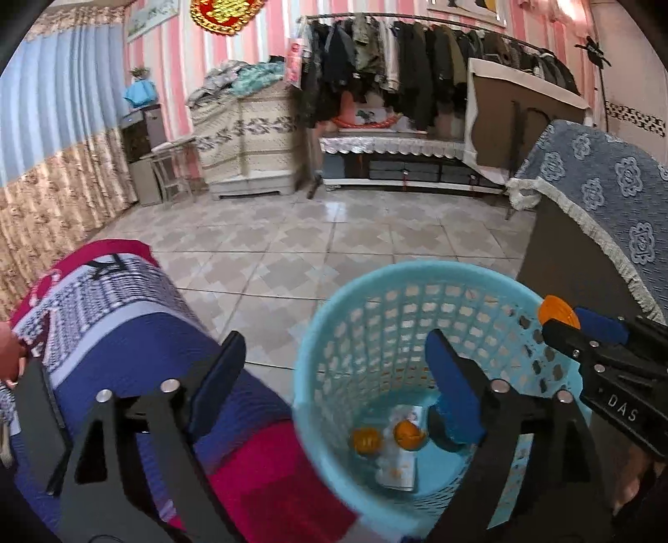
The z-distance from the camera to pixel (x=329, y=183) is 1.83 m.
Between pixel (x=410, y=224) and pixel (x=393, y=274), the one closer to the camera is pixel (x=393, y=274).
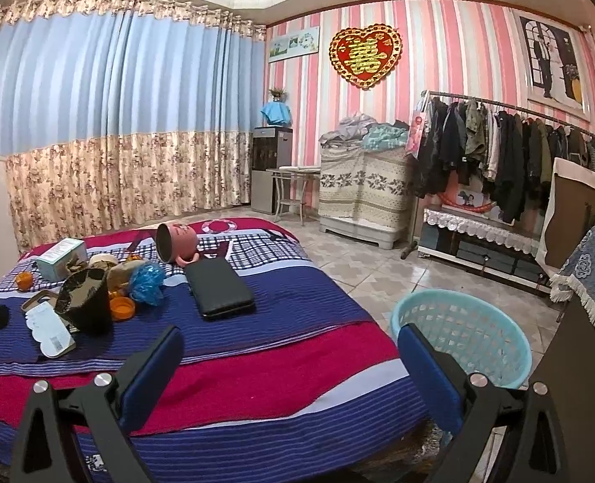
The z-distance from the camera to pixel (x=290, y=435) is 0.18 m.
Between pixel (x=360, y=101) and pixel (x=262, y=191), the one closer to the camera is pixel (x=360, y=101).
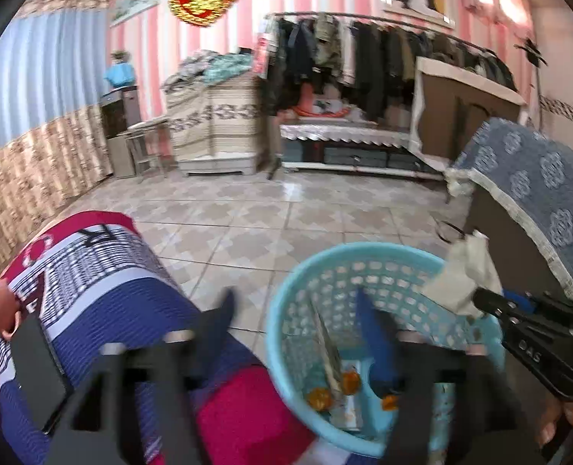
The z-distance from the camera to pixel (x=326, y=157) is 1.79 m.
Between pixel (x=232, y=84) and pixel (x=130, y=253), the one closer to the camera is pixel (x=130, y=253).
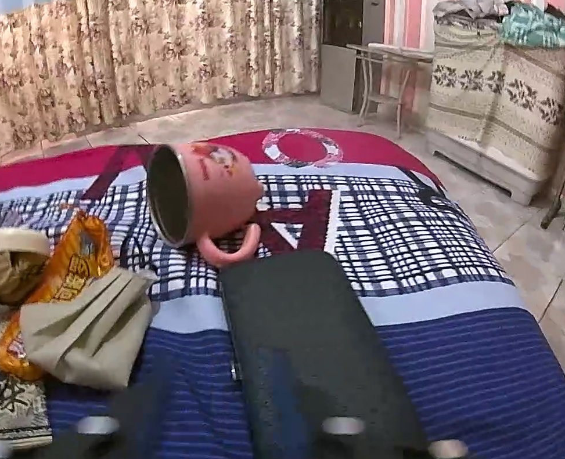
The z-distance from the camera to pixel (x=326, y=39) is 2.55 m.
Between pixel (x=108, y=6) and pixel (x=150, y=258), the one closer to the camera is pixel (x=150, y=258).
